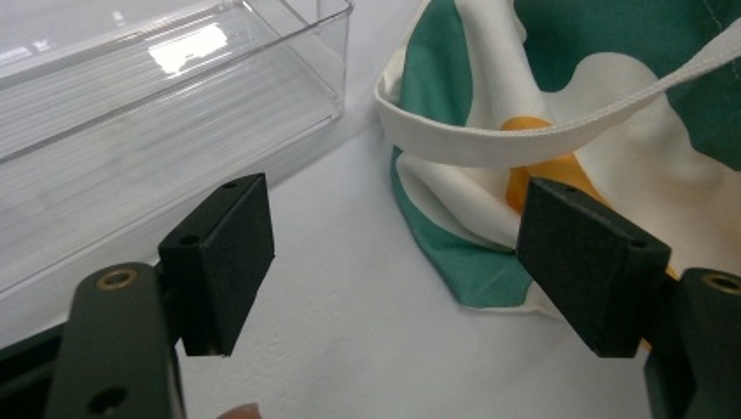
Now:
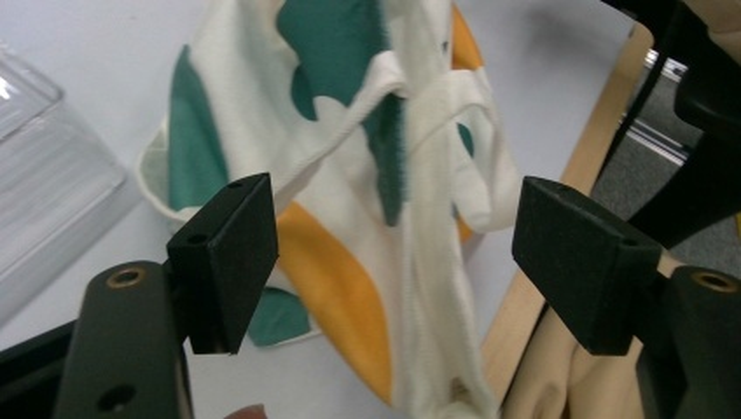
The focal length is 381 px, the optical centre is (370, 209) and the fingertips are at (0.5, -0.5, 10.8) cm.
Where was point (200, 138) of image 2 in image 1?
[437, 83]
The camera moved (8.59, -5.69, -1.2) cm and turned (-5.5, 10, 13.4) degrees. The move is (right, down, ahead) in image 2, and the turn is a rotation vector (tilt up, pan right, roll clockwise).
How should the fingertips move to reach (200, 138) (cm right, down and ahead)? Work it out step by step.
Match in image 1: (437, 83)
Lens distortion: small
Without the rotation = (437, 83) rotated by (5.5, -10, -13.4) degrees = (335, 38)
Shift in x = 335 - 200 = 135 px
Pixels from centre = 335 - 370 = -35 px
Depth = (focal length · move right - pixels from centre · move ahead) / shift = (381 · 8.59 - (-35) · (-1.2)) / 135 = (3272.79 - 42) / 135 = 3230.79 / 135 = 23.9 cm
Right of the camera = (x - centre x) · depth / focal length = (200 - 370) · 23.9 / 381 = -10.7 cm
Down from the camera = (y - centre y) · depth / focal length = (138 - 209) · 23.9 / 381 = -4.5 cm
From the fingertips = (right, down, depth) - fingertips = (-10.7, -4.5, 23.9) - (0.5, -0.5, 10.8) = (-11.2, -4.0, 13.1) cm
Is that point where the fingertips would close? no
